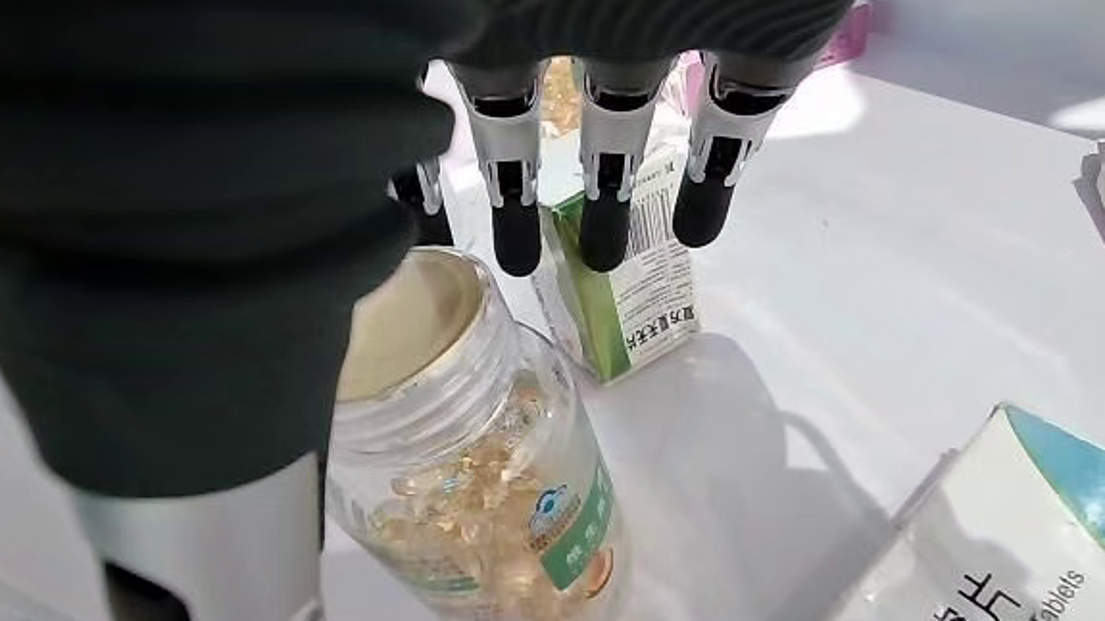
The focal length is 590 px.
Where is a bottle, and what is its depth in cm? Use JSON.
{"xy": [464, 473], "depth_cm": 10.4}
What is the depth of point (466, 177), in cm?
29.3
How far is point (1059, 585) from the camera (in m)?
0.10
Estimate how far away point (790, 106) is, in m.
0.31
